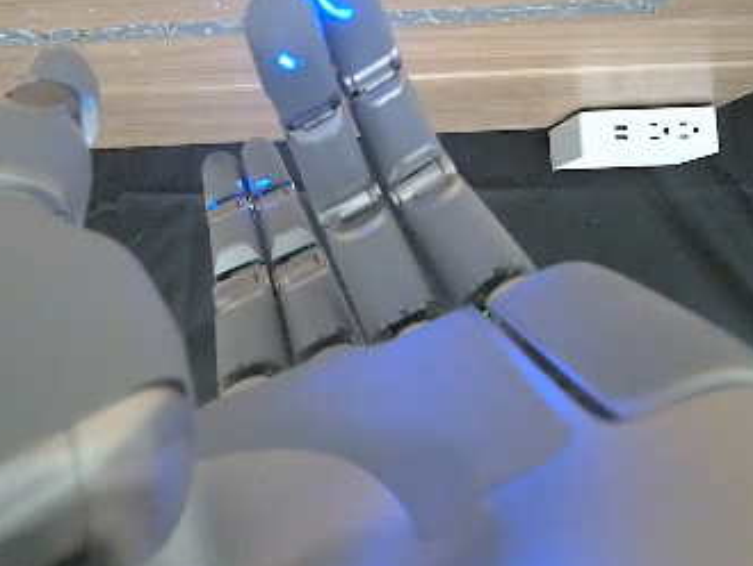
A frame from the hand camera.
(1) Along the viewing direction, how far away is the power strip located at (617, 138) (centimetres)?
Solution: Depth: 50.6 cm.
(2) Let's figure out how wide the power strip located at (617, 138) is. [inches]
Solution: Around 2.2 in across.
